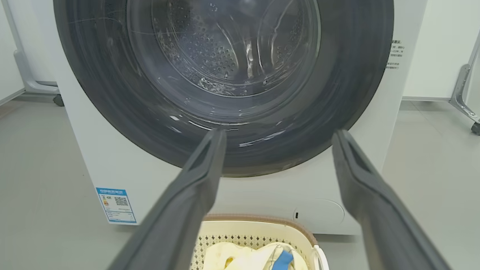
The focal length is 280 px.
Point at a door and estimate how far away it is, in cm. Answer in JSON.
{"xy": [363, 41], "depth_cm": 38.6}
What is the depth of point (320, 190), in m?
0.562
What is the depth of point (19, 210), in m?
0.678
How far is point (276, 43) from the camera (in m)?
0.466
